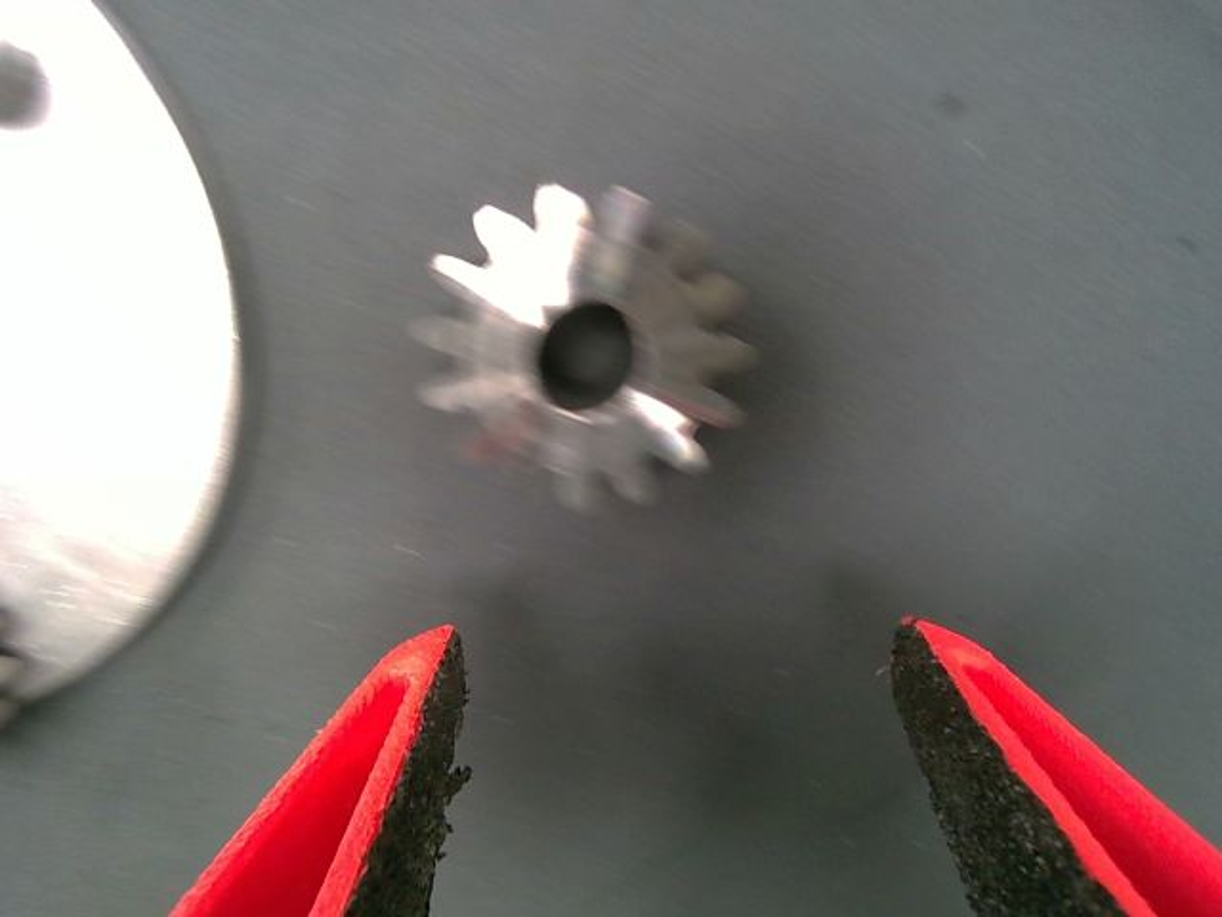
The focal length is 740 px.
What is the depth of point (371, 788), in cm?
6.9
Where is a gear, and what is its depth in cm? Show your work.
Position in the image: (587, 348)
Edges: (452, 257), (724, 425)
Span in pixels = √((724 - 452)² + (425 - 257)²) = 320 px
True span ≈ 5.0 cm
Distance = focal length · true span / span in pixels = 740 · 5.0 / 320 = 11.6 cm
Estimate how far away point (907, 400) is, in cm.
12.5
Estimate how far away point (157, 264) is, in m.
0.104
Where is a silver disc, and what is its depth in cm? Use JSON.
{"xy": [117, 300], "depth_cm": 10.5}
